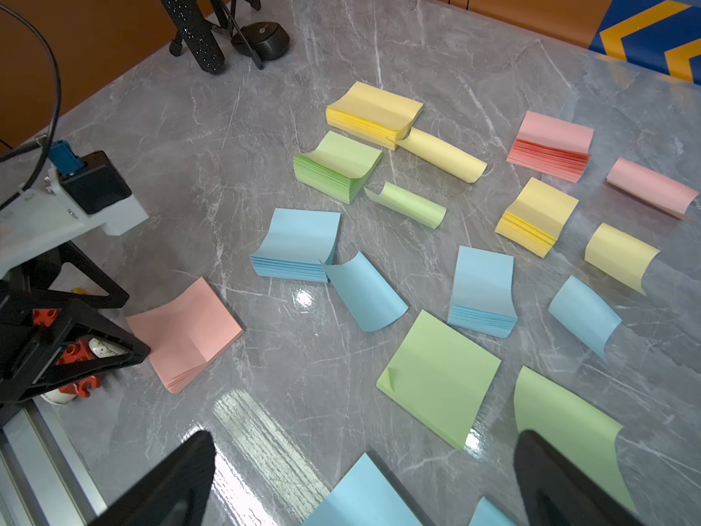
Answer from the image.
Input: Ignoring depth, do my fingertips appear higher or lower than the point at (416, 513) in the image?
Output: higher
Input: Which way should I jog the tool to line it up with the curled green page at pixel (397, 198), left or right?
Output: right
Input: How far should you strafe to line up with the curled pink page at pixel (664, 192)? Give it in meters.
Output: right: 0.301 m
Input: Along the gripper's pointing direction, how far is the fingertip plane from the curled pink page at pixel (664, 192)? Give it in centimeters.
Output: 25.2 cm
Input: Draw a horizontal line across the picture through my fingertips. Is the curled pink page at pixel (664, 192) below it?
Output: no
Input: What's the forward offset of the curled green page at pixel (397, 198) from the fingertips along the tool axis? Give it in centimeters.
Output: 27.0 cm
